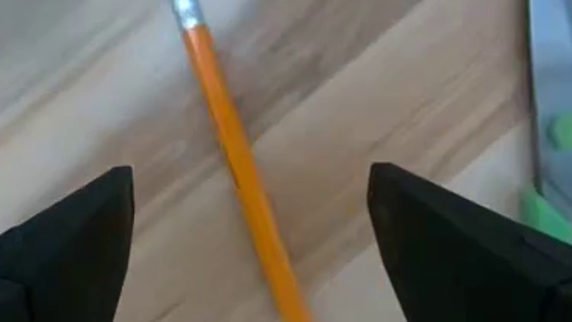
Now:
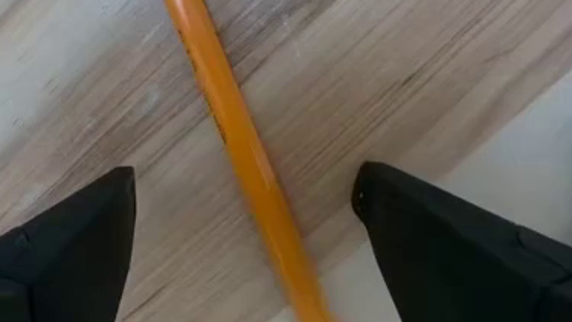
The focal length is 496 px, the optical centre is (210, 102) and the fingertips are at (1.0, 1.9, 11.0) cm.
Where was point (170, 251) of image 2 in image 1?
[185, 271]
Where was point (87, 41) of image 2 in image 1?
[134, 101]
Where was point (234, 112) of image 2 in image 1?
[244, 162]
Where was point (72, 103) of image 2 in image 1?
[117, 149]
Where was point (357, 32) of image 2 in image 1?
[339, 107]
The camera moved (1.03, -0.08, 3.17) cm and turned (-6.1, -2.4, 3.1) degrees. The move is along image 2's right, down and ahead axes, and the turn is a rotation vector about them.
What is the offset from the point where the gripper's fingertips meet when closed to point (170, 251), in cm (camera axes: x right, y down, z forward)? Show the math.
Match in image 1: (185, 271)
Lens distortion: small
Without the rotation = (185, 271) rotated by (6.1, 2.4, -3.1) degrees = (214, 214)
Parallax in x = 214 − 170 = 44 px
Pixels from centre = 214 − 210 = 4 px
Depth = (focal length × move right − pixels from centre × move ahead) / parallax = (496 × 1.03 − 4 × 3.17) / 44 = (510.88 − 12.68) / 44 = 498.2 / 44 = 11.3 cm
Right of the camera = (x − centre x) × depth / focal length = (170 − 210) × 11.3 / 496 = -0.9 cm
Down from the camera = (y − centre y) × depth / focal length = (251 − 102) × 11.3 / 496 = 3.4 cm
Offset = (right, down, depth) − fingertips = (-0.9, 3.4, 11.3) − (1.0, 1.9, 11.0) = (-1.9, 1.5, 0.3) cm
Would the fingertips close on that exact spot? maybe
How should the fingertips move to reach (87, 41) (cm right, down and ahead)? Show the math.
Match in image 1: (134, 101)
Lens distortion: small
Without the rotation = (134, 101) rotated by (6.1, 2.4, -3.1) degrees = (153, 52)
Parallax in x = 153 − 87 = 66 px
Pixels from centre = 153 − 210 = -57 px
Depth = (focal length × move right − pixels from centre × move ahead) / parallax = (496 × 1.03 − (-57) × 3.17) / 66 = (510.88 − (-180.69)) / 66 = 691.57 / 66 = 10.5 cm
Right of the camera = (x − centre x) × depth / focal length = (87 − 210) × 10.5 / 496 = -2.6 cm
Down from the camera = (y − centre y) × depth / focal length = (41 − 102) × 10.5 / 496 = -1.3 cm
Offset = (right, down, depth) − fingertips = (-2.6, -1.3, 10.5) − (1.0, 1.9, 11.0) = (-3.6, -3.2, -0.5) cm
Would the fingertips close on that exact spot? no
